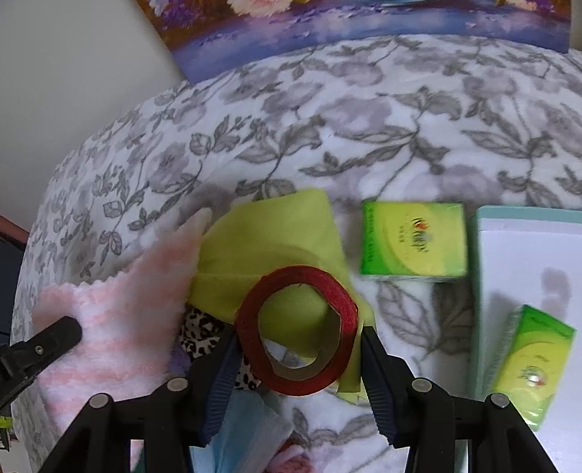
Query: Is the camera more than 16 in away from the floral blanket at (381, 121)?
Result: No
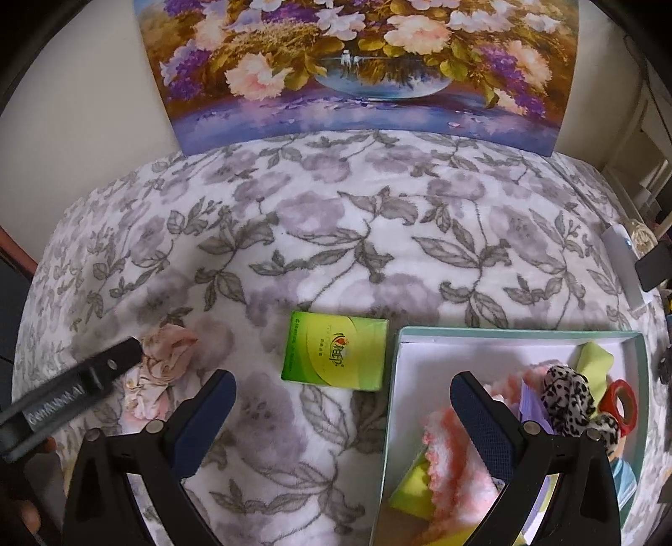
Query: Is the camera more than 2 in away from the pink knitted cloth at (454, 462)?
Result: Yes
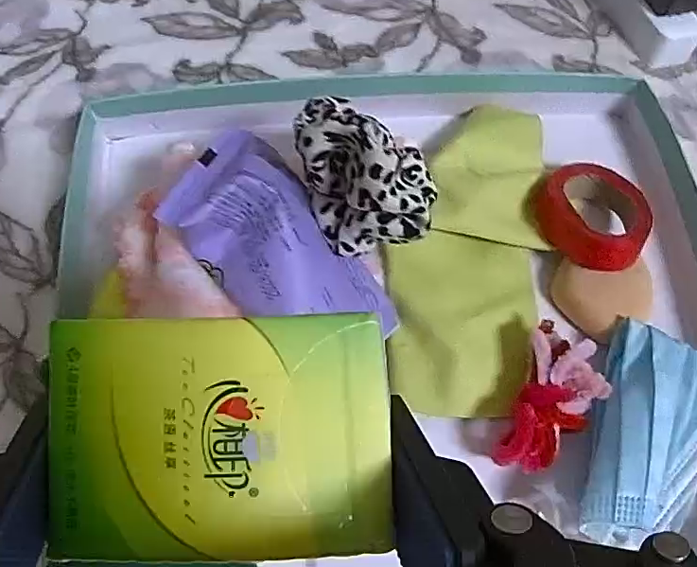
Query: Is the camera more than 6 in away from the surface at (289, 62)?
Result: Yes
